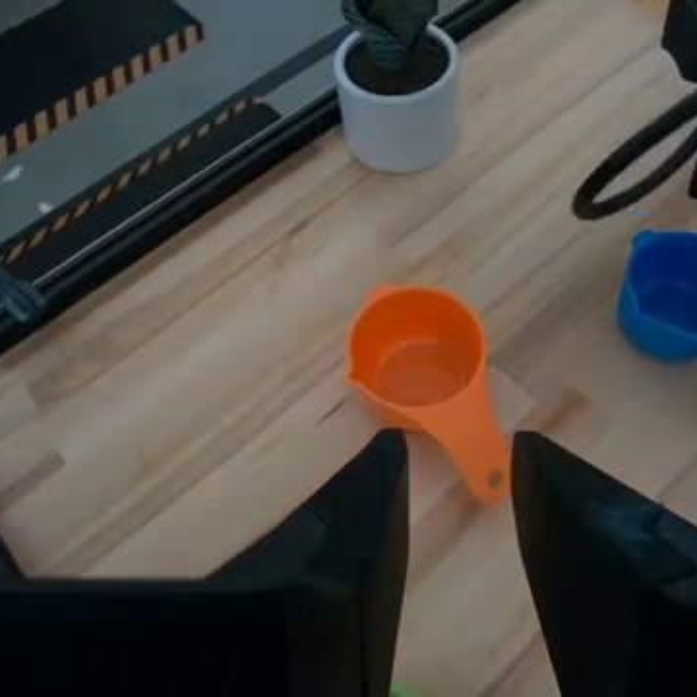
I wonder which is closer to the gripper fingertips, the white plant pot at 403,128 or the orange cup at 417,357.
The orange cup

gripper to the blue cup at 692,312: go left or go right?
Right

How far off is the blue cup at 692,312 from whoever took this picture? Roughly is fine.
44 centimeters

